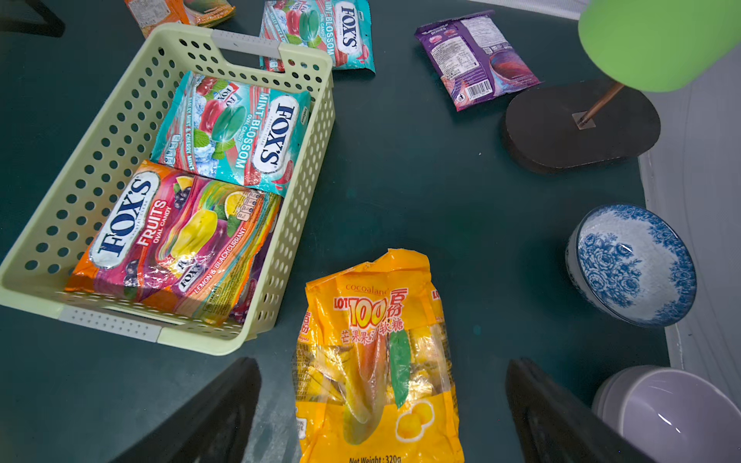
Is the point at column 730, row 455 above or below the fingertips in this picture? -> The point at column 730, row 455 appears below the fingertips in the picture.
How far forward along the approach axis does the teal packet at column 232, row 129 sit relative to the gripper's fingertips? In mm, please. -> 260 mm along the approach axis.
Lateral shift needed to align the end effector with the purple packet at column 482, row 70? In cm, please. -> 15.1 cm to the right, approximately.
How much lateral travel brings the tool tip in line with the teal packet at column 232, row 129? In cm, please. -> That's 17.6 cm to the left.
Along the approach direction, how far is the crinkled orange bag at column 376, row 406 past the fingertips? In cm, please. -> It's 7.3 cm.
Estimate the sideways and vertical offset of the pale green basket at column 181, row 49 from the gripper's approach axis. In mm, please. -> You'd move 242 mm to the left and 127 mm up.
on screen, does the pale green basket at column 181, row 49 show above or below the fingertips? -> In the photo, the pale green basket at column 181, row 49 is above the fingertips.
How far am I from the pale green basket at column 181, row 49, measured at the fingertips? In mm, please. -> It's 409 mm.
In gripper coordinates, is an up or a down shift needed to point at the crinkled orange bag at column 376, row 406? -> You'd move down.
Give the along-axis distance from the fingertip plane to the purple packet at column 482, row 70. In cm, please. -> I'd say 38.1 cm.
